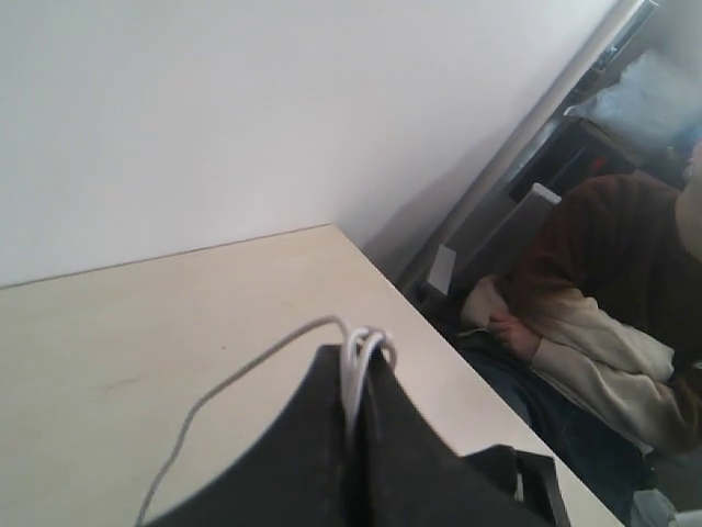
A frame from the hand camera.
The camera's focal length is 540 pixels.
1. How much more distant than pixel (x=45, y=362) is pixel (x=396, y=111) (inches)? Roughly is fine. Number only.
12
2. How much more distant than pixel (x=98, y=415) is pixel (x=700, y=292) (inches)? Roughly is fine. Number only.
21
3. How much more distant than pixel (x=597, y=509) is pixel (x=634, y=115) (inches)? Roughly is fine. Number only.
81
